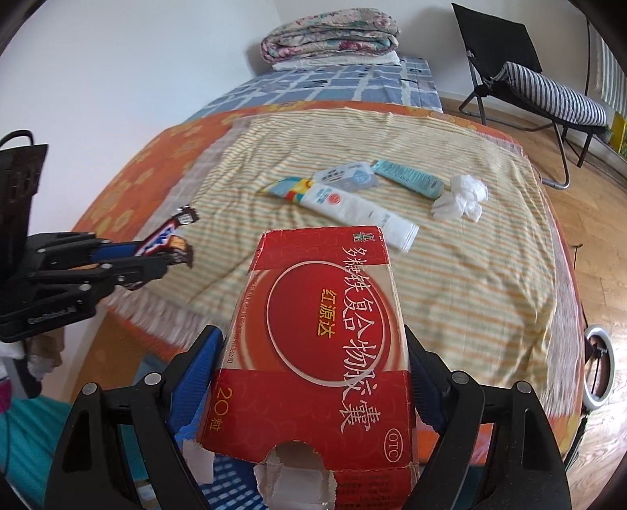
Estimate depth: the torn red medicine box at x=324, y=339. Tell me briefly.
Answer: The z-distance from the camera to the torn red medicine box at x=324, y=339 is 9.4 cm.
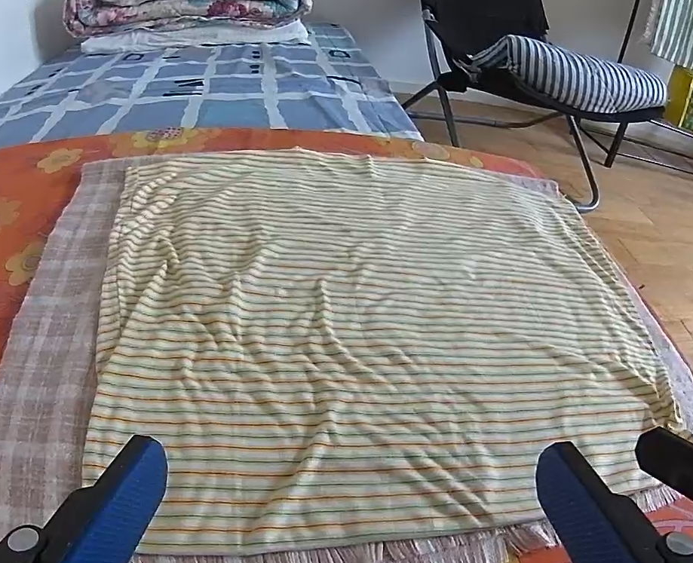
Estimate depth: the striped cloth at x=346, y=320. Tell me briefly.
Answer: The z-distance from the camera to the striped cloth at x=346, y=320 is 37.4 cm.
